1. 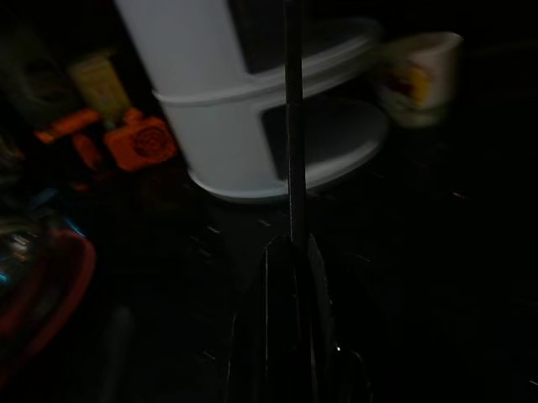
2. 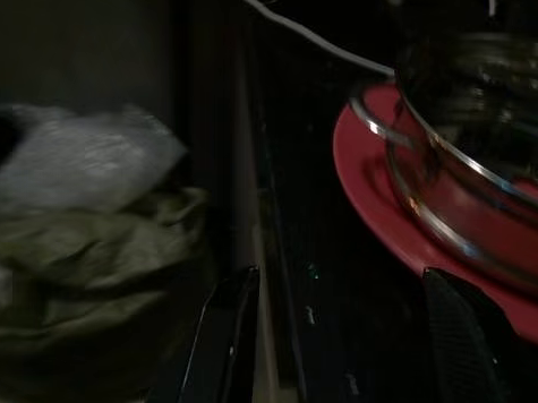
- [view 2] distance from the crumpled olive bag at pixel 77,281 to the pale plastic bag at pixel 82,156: 23.5cm.
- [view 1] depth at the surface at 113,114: 54.8cm.
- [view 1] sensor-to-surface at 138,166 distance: 48.4cm.
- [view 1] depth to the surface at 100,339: 24.0cm.
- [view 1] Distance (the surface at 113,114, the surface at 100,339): 40.8cm.
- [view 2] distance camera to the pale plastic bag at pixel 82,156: 86.9cm.
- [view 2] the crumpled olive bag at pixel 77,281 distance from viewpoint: 77.0cm.
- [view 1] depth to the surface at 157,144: 47.9cm.
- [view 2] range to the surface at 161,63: 92.4cm.
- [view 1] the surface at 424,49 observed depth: 34.8cm.
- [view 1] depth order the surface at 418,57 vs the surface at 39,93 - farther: The surface at 39,93.
